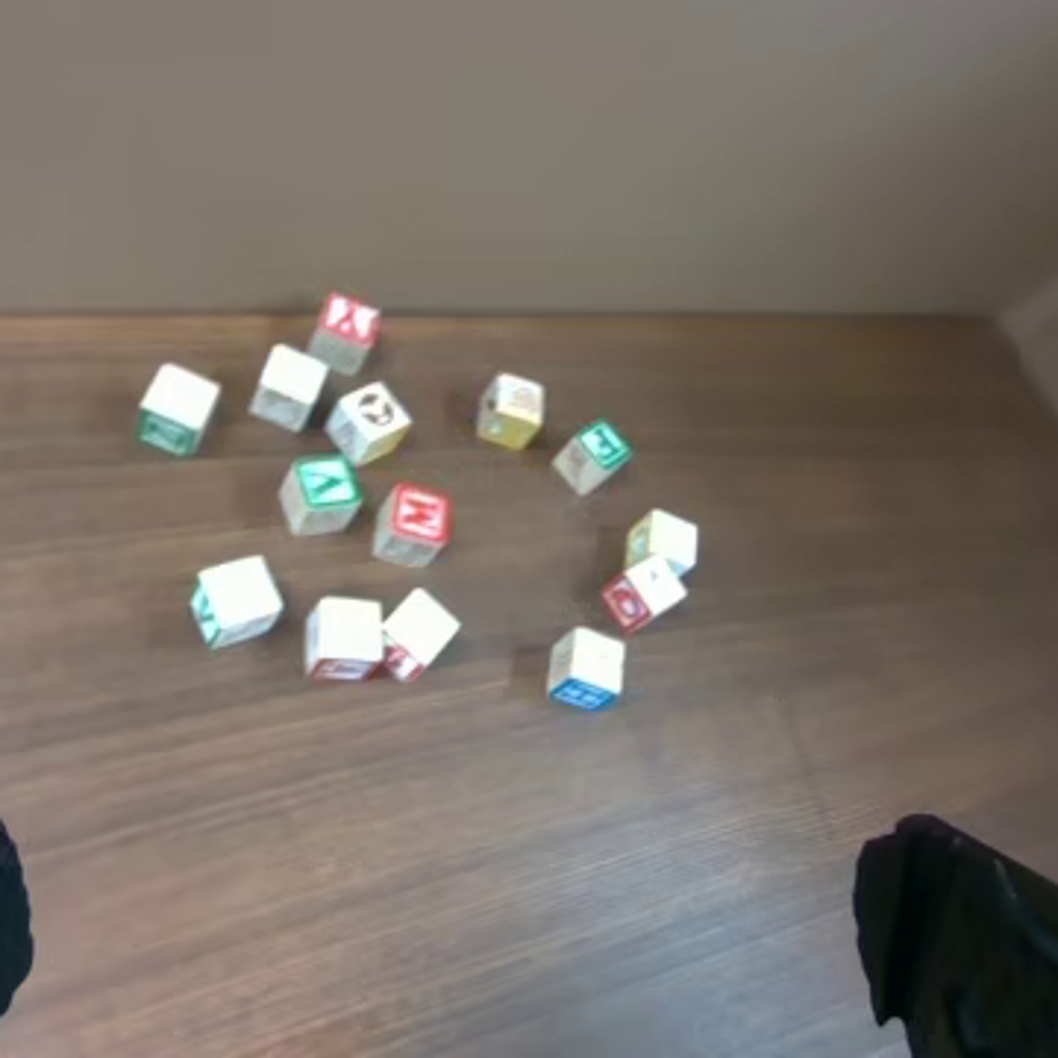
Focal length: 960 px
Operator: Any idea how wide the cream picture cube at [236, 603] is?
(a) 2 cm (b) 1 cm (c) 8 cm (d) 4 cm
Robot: d
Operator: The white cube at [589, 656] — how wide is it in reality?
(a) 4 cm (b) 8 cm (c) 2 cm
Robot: a
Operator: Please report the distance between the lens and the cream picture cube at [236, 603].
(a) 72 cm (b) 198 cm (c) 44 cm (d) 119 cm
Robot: c
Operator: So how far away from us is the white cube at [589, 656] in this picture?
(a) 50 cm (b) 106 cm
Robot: a
